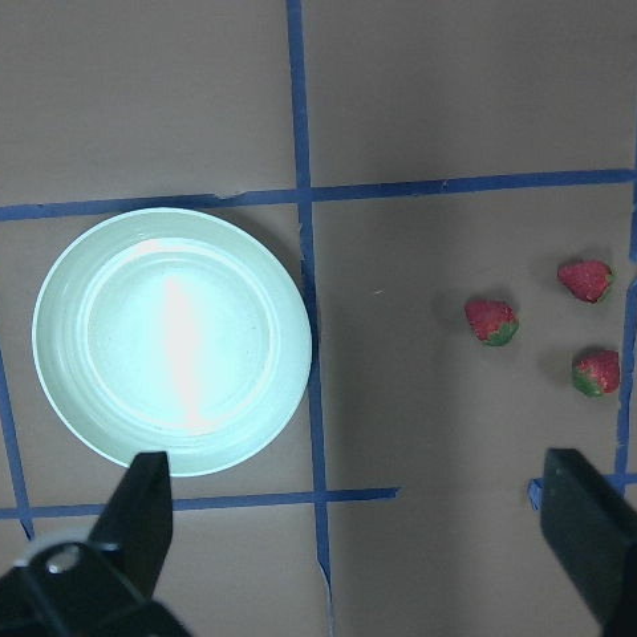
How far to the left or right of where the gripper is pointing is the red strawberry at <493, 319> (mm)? Looks like 110 mm right.
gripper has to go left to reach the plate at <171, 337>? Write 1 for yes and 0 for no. 1
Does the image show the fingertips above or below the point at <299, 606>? In the image, the fingertips are above the point at <299, 606>.
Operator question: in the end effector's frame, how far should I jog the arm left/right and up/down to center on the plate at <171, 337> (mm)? Move the gripper 120 mm left and 39 mm down.
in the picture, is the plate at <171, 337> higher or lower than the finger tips In the picture, the plate at <171, 337> appears higher than the finger tips.
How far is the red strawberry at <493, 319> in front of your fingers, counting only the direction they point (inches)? About 11.1 in, forward only.
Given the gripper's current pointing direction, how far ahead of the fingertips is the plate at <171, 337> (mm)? Looks like 294 mm.
